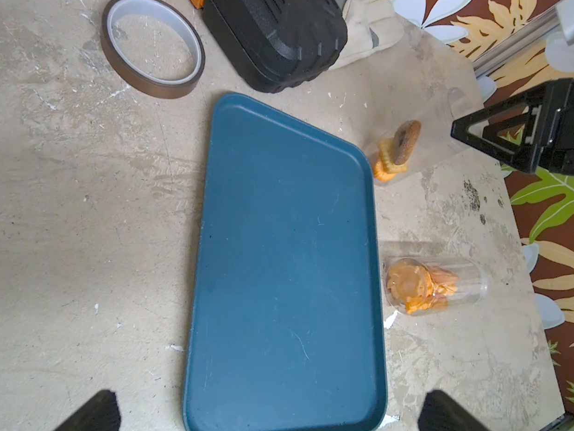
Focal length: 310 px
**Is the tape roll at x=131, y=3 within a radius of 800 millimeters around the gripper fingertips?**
yes

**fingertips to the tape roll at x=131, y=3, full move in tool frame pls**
127 millimeters left, then 136 millimeters up, then 283 millimeters forward

